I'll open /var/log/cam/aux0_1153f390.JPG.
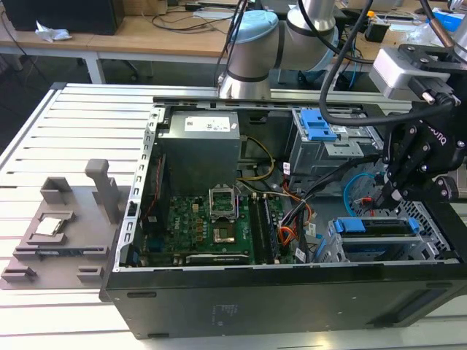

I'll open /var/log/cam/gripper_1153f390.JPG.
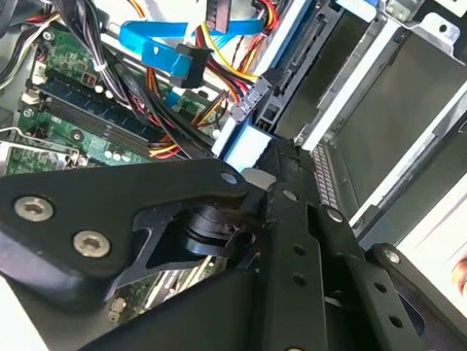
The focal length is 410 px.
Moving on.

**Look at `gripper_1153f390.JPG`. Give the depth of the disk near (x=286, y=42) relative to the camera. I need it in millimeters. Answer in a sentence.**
It's roughly 186 mm from the lens.

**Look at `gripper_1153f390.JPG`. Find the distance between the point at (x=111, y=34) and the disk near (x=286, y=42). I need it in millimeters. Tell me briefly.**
Around 196 mm.

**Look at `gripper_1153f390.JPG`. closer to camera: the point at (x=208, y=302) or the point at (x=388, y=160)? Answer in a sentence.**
The point at (x=208, y=302) is nearer.

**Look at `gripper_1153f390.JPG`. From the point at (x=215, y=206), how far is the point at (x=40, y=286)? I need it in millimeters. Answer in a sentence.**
That's roughly 49 mm.

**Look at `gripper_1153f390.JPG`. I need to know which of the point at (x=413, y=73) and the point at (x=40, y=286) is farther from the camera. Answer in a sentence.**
The point at (x=413, y=73) is more distant.

